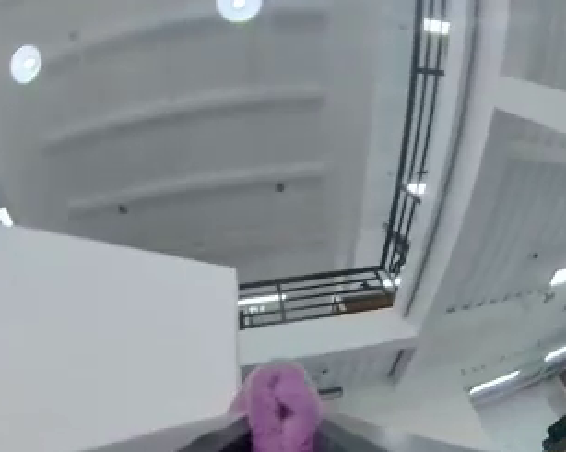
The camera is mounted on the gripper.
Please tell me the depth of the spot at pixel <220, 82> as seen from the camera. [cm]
395.5 cm.

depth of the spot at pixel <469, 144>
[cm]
176.9 cm.

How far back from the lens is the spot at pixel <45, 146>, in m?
3.914 m.

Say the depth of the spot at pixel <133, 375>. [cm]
86.4 cm.

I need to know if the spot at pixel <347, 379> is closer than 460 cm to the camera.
Yes.

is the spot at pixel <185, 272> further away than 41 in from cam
Yes.

